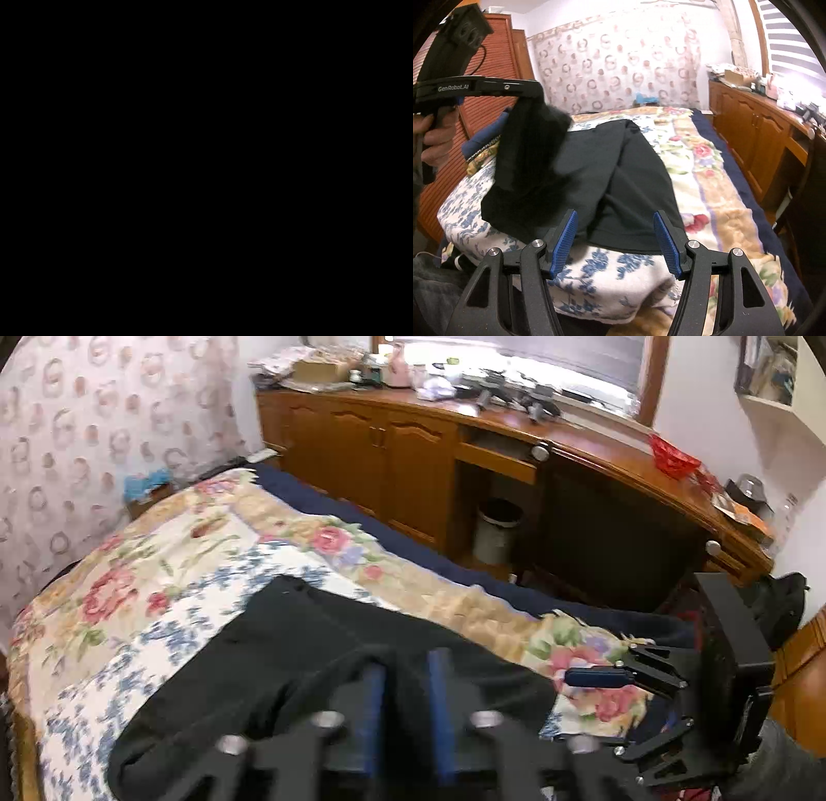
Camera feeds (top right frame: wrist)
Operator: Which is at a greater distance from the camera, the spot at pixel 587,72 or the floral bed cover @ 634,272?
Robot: Probably the spot at pixel 587,72.
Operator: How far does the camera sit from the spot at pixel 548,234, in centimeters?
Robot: The camera is 8.1 centimeters from the spot at pixel 548,234.
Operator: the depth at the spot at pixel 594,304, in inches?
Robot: Estimated at 4.5 inches.
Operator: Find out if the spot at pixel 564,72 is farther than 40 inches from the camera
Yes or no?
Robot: yes
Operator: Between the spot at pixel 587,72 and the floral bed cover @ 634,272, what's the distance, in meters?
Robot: Somewhere around 2.328 meters.
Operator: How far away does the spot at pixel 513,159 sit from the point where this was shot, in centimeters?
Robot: Roughly 14.9 centimeters.
